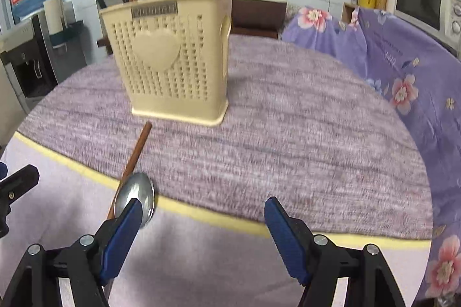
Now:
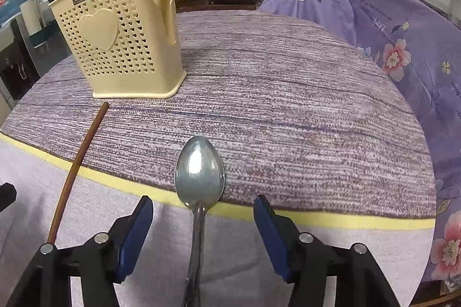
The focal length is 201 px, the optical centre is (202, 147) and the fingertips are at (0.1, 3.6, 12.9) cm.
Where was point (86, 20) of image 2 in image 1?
[144, 37]
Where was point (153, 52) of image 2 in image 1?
[210, 82]
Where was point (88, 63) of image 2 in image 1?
[135, 80]
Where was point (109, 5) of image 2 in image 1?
[174, 28]
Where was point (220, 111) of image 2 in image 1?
[265, 145]
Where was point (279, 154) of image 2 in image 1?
[315, 187]
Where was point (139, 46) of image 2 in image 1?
[197, 74]
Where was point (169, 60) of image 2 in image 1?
[220, 91]
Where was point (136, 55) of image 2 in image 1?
[191, 81]
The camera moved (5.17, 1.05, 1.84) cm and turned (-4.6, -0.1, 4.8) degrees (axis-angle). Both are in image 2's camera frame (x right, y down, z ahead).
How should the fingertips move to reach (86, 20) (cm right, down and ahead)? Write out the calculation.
Same point in image 1: (144, 37)
Lens distortion: too large to triangulate
Depth ≈ 15.3 cm
Right of the camera ≈ -12.3 cm
Down from the camera ≈ -13.4 cm
From the fingertips = (right, down, depth) − fingertips = (-12.3, -13.4, 15.3) − (0.1, 3.6, 12.9) = (-12.4, -17.0, 2.4) cm
Would the fingertips close on that exact spot? no
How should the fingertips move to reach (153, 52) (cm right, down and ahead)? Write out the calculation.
Same point in image 1: (210, 82)
Lens distortion: too large to triangulate
Depth ≈ 18.1 cm
Right of the camera ≈ -5.0 cm
Down from the camera ≈ -9.6 cm
From the fingertips = (right, down, depth) − fingertips = (-5.0, -9.6, 18.1) − (0.1, 3.6, 12.9) = (-5.1, -13.2, 5.2) cm
Would the fingertips close on that exact spot? no
